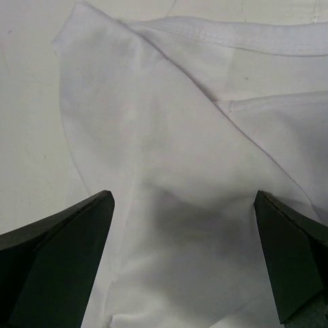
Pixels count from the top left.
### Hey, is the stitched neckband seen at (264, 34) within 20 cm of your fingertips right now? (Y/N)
Y

